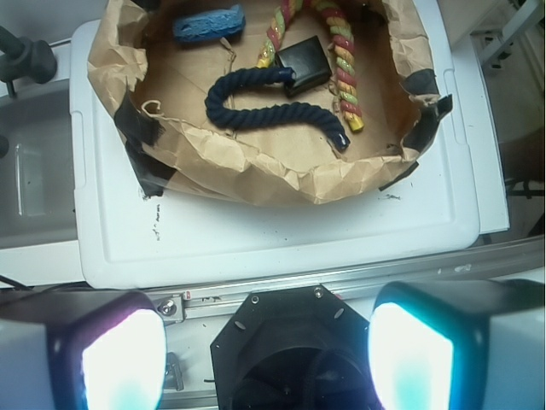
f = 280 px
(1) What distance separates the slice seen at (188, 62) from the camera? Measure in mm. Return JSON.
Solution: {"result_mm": null}
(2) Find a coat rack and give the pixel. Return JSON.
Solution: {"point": null}
